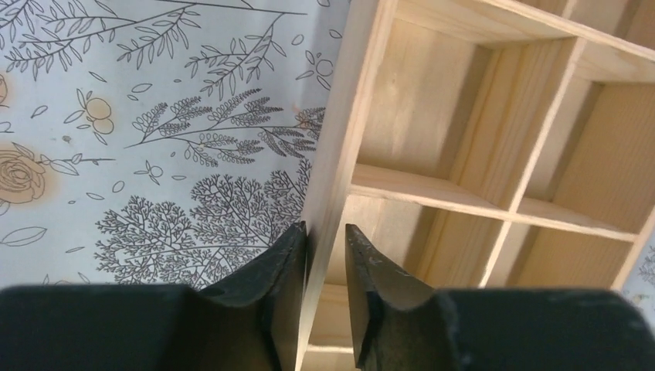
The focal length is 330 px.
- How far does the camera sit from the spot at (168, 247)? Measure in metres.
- 0.176 m
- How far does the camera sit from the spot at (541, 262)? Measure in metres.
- 0.203 m
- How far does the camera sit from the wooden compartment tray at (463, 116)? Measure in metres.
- 0.176 m
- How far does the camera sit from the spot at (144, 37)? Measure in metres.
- 0.145 m
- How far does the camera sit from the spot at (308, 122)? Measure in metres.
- 0.168 m
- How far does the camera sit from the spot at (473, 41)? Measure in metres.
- 0.163 m
